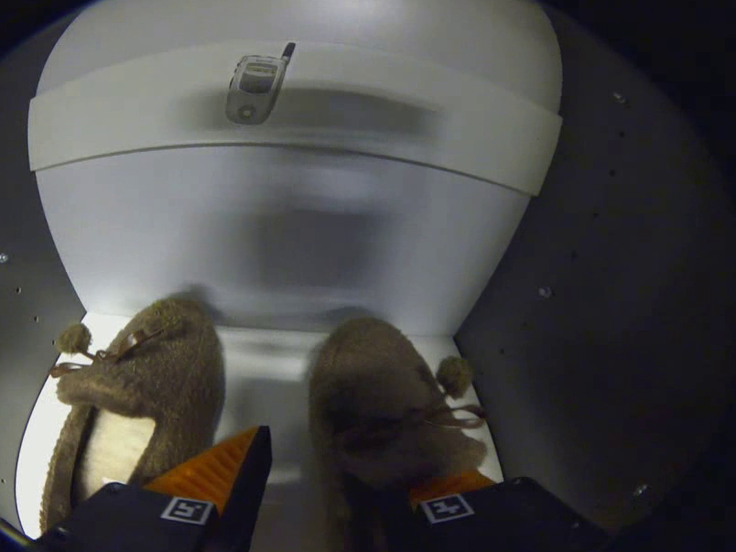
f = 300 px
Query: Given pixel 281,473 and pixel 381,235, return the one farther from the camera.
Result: pixel 381,235
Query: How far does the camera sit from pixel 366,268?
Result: 7.9 inches
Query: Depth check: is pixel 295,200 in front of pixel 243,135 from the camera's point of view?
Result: no
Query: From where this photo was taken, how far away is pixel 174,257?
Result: 6.8 inches
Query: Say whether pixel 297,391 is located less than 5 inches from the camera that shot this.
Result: no
